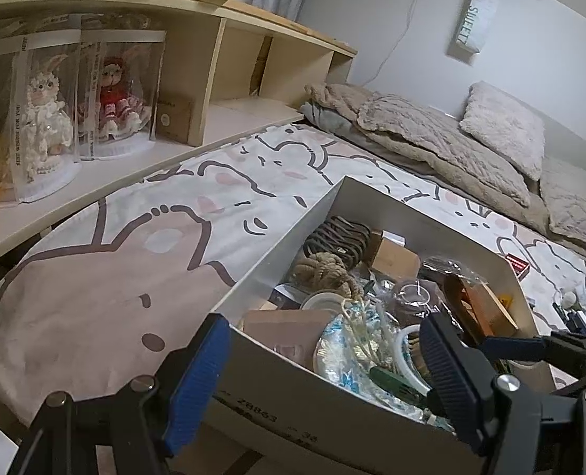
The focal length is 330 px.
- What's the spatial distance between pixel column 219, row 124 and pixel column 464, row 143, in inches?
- About 31.3 inches.
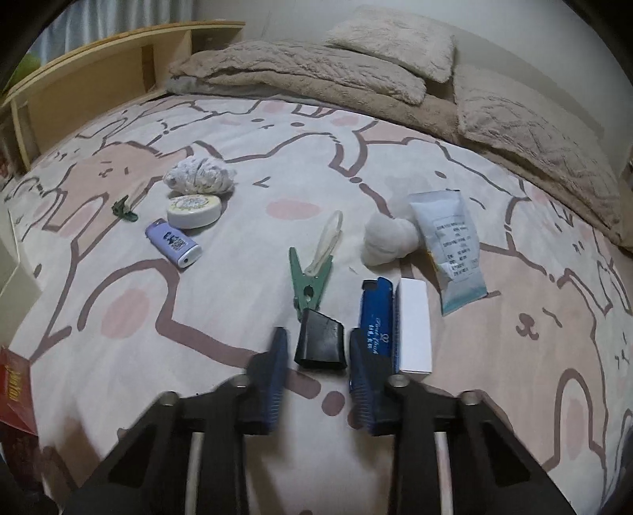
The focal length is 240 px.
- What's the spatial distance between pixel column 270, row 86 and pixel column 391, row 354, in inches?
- About 26.5 inches.
